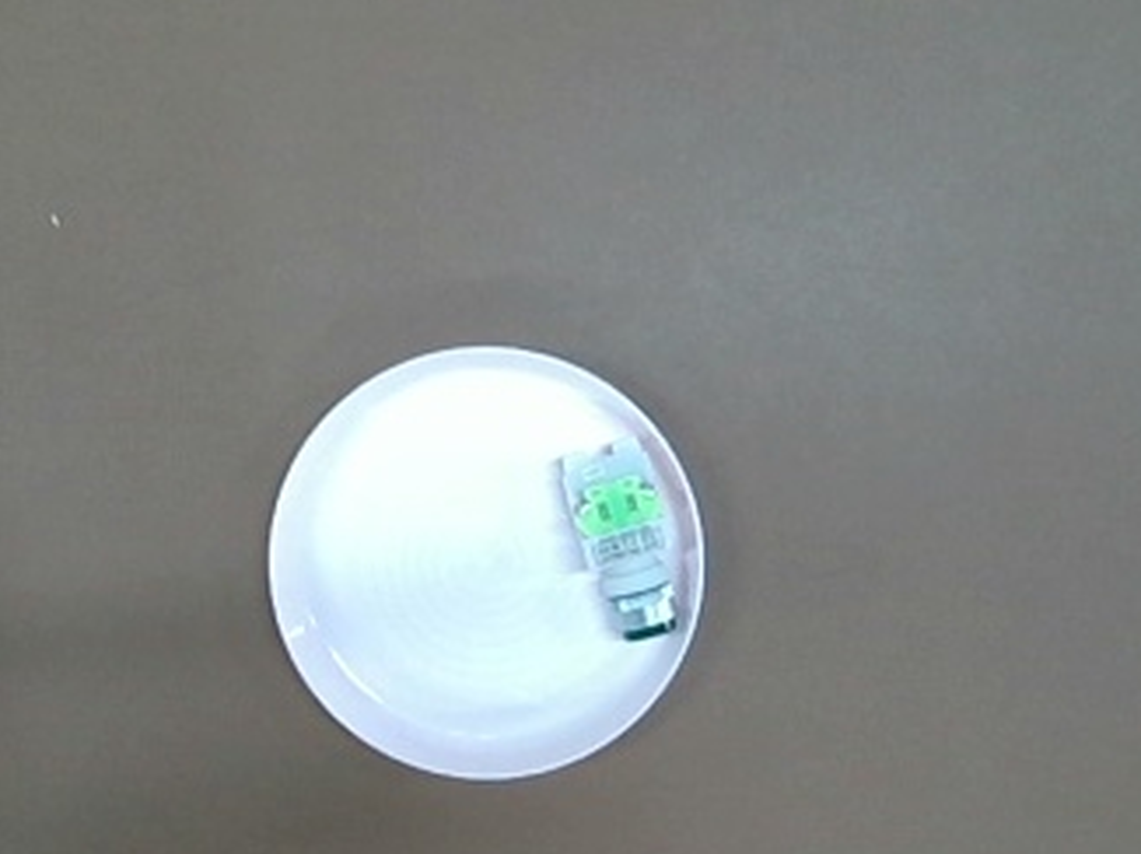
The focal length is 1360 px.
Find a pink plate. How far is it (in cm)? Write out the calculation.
Position in the image: (432, 593)
Edges: (271, 565), (705, 565)
Apparent size = 705 - 271 = 434 px
Actual size ≈ 18.5 cm
Depth = focal length * actual size / apparent size = 1360 * 18.5 / 434 = 58.0 cm
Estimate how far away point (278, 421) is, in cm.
58.5
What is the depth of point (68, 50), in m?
0.566
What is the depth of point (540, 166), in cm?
56.6
